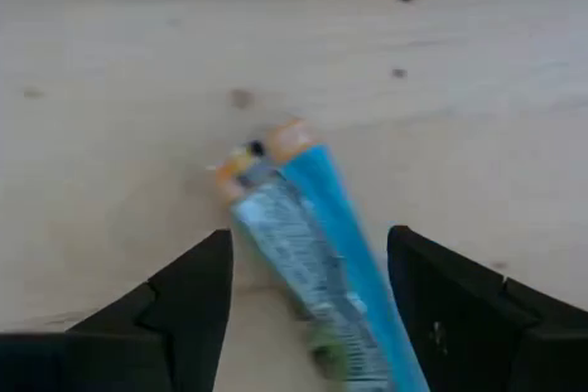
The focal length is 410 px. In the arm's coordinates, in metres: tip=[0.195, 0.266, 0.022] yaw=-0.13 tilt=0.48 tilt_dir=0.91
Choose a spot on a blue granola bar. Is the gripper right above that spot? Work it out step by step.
Blue granola bar: pixel (306, 222)
Spot straight below the gripper: (291, 235)
Offset right in the picture ≈ 0.005 m
Offset up in the picture ≈ 0.004 m
Picture right, in the arm's axes = (cos(yaw), sin(yaw)) = (cos(-0.13), sin(-0.13)) = (0.992, -0.130)
Picture up, in the arm's axes = (-sin(yaw), cos(yaw)) = (0.130, 0.992)
Move = offset right × picture right + offset up × picture up = 0.005 × (0.992, -0.130) + 0.004 × (0.130, 0.992) = (0.005, 0.003) m
Target = tip + move = (0.195, 0.266) + (0.005, 0.003) = (0.200, 0.269) m
Length of the move = √(0.005² + 0.003²) = 0.006 m
Lined up (within 0.02 m)? 0.006 < 0.02, so yes
